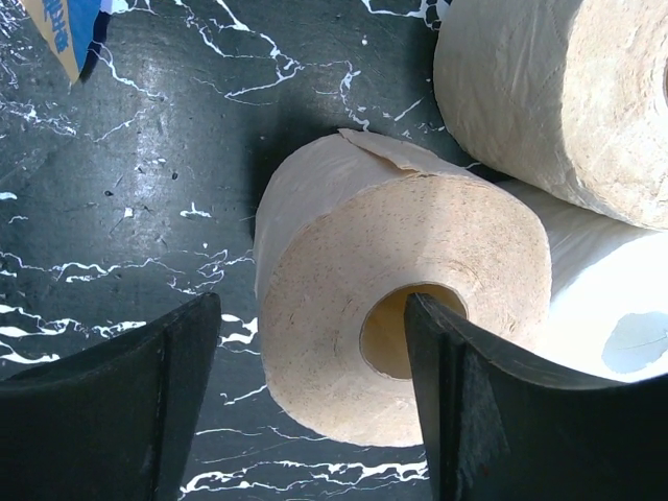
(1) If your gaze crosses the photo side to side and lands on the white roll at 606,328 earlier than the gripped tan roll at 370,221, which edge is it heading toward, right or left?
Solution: Left
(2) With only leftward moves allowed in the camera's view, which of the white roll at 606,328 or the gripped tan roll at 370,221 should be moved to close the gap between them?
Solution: The white roll
